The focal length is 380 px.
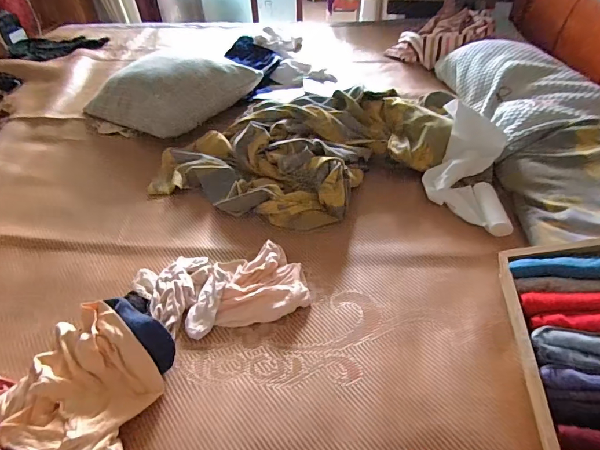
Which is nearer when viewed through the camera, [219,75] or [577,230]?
[577,230]

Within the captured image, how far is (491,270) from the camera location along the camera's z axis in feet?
2.33

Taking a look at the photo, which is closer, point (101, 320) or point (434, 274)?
point (101, 320)

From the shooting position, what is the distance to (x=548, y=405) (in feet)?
1.62

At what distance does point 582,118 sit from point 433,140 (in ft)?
1.09

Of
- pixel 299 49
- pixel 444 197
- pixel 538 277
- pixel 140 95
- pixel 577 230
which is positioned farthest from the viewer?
pixel 299 49

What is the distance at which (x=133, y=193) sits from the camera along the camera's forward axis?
3.039 feet

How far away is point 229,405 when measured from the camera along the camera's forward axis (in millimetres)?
563

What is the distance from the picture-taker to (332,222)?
830 millimetres

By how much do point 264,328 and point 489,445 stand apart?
1.196 ft

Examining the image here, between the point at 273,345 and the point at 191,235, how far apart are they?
0.33 metres

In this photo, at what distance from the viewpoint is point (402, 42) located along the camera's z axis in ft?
4.70

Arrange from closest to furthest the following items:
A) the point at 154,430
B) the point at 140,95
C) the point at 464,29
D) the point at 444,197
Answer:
the point at 154,430 → the point at 444,197 → the point at 140,95 → the point at 464,29

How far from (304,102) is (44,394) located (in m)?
0.86

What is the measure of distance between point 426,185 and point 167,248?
23.12 inches

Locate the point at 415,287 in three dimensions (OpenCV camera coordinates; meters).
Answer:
(0.215, 0.116, 0.712)

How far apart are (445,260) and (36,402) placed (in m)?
0.70

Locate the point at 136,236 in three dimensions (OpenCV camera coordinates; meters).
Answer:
(-0.349, 0.025, 0.821)

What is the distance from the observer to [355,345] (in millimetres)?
622

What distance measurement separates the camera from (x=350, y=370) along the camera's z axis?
0.59 metres

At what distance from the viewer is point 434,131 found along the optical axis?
92.1 cm

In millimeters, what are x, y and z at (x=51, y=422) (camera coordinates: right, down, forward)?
(-327, 260, 506)

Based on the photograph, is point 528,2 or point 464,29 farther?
point 528,2
